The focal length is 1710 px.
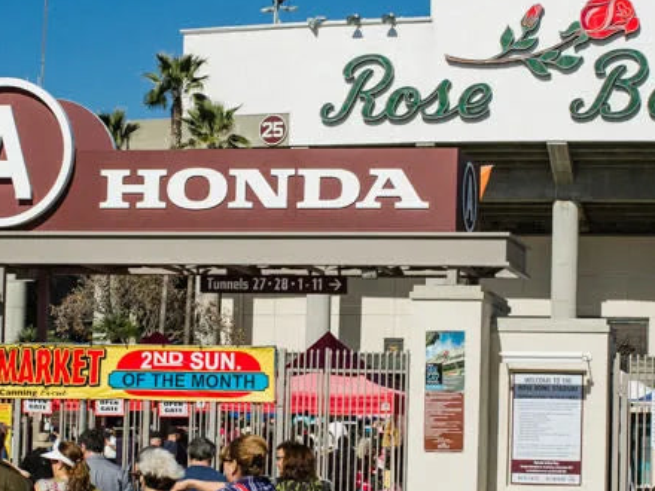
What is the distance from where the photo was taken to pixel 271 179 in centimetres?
2580

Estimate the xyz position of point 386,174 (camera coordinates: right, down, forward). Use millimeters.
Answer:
(878, -1055, 25587)

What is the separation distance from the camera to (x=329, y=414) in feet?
80.7

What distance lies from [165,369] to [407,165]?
468 centimetres

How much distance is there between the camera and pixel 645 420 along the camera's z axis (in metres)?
25.0

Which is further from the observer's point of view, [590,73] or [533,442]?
[590,73]

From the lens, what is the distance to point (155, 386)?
978 inches

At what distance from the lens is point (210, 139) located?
48045 mm

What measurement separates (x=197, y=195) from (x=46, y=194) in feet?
7.64

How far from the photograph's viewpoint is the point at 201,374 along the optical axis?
24771mm

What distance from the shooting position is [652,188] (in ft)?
161

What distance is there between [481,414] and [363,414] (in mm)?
1673

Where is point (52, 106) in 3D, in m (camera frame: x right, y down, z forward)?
(-4.20, -2.13, 26.26)

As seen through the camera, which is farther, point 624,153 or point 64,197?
point 624,153

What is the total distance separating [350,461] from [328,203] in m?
3.87

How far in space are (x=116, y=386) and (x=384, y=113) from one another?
25.2 m

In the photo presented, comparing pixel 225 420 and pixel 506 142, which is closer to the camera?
pixel 225 420

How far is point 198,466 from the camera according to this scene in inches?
475

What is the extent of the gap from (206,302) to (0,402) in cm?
2610

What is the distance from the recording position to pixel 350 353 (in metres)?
25.0

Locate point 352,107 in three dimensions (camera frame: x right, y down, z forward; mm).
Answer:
(708, -3962, 49352)
